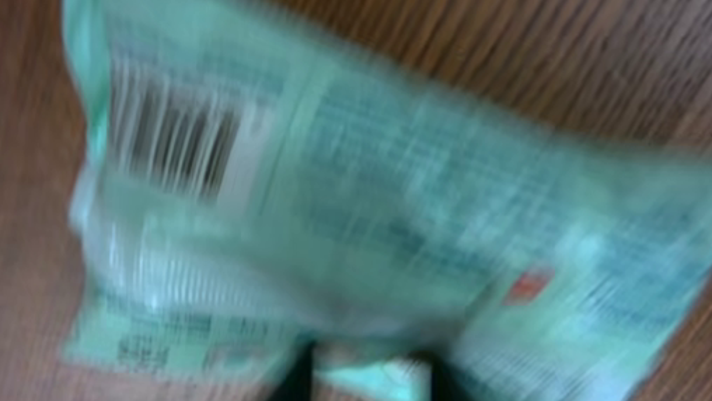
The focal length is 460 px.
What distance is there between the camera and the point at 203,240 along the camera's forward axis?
0.344ft

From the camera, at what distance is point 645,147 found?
10.0 cm

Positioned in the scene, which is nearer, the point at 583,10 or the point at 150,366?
the point at 583,10

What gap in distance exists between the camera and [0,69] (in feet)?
0.33

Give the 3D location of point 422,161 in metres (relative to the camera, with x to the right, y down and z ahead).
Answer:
(0.015, -0.008, 0.099)

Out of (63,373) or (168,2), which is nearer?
(168,2)

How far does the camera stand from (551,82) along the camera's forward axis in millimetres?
97

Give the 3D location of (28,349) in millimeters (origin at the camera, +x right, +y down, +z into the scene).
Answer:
(-84, 38, 118)

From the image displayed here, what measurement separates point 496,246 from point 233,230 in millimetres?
60

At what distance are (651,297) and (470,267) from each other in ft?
0.15

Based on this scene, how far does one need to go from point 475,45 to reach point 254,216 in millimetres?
61

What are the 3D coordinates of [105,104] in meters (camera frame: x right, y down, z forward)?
(-0.054, -0.021, 0.099)

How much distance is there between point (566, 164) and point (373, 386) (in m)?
0.07

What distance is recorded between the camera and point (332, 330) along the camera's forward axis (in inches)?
4.34

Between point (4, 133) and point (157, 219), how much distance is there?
0.04 meters

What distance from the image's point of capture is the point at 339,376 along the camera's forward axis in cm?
11.5

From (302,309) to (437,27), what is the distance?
71 millimetres

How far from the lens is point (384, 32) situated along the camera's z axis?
0.10 meters

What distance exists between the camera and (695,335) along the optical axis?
11.2 centimetres

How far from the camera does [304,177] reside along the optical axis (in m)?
0.10

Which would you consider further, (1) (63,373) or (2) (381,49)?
(1) (63,373)
